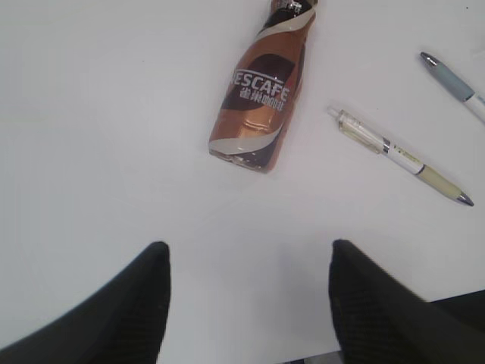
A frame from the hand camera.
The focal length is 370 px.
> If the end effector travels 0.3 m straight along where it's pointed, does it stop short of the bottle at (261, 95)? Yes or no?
no
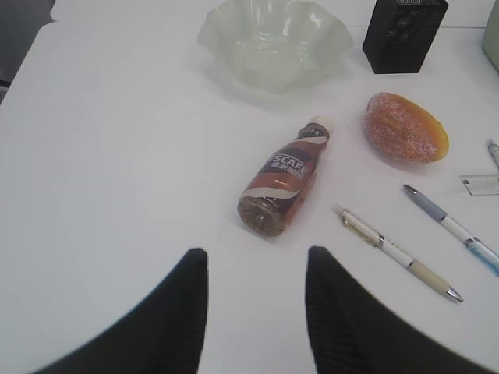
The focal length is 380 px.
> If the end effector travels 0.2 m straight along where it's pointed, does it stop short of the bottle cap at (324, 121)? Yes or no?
yes
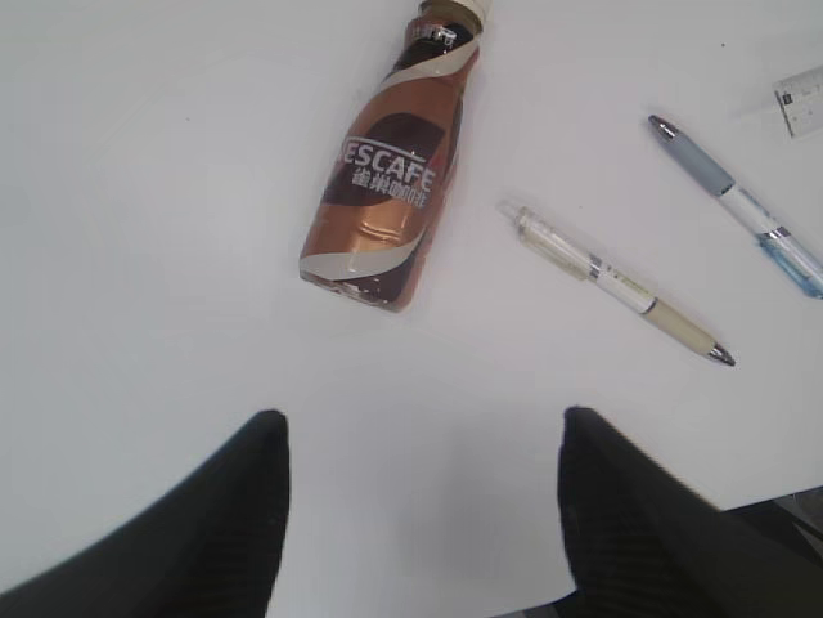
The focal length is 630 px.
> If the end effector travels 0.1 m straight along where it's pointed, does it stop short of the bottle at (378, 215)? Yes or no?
yes
